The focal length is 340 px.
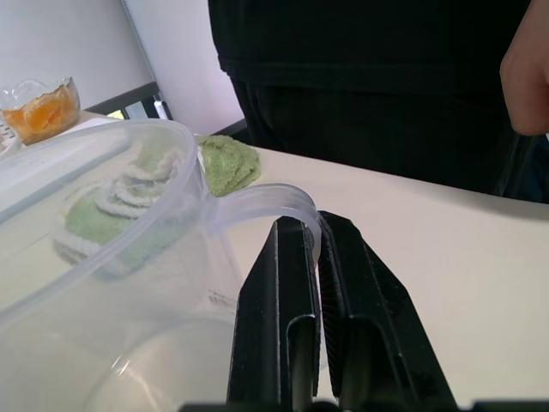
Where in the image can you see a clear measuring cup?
(103, 282)

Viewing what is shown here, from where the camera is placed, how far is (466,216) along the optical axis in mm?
200

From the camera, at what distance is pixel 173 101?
0.875m

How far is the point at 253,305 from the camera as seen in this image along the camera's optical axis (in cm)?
6.3

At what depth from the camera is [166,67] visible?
0.825 meters

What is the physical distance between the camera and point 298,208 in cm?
9.0

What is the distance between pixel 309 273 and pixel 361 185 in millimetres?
193

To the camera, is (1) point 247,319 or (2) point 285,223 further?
(2) point 285,223

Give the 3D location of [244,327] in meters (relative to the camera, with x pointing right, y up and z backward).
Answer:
(-0.005, -0.021, -0.060)

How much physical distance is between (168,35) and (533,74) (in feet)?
2.602

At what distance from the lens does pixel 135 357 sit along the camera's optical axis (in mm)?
156

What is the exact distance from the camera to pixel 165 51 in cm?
80.1

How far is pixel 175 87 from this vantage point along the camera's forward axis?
33.48 inches

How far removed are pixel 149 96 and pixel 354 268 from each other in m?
0.912

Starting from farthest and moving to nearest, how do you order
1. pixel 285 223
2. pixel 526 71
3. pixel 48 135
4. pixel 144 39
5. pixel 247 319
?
pixel 144 39 → pixel 48 135 → pixel 526 71 → pixel 285 223 → pixel 247 319

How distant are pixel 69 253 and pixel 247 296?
227 mm

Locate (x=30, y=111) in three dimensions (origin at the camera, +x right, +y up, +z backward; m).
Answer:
(-0.352, 0.140, -0.492)

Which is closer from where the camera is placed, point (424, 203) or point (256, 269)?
point (256, 269)
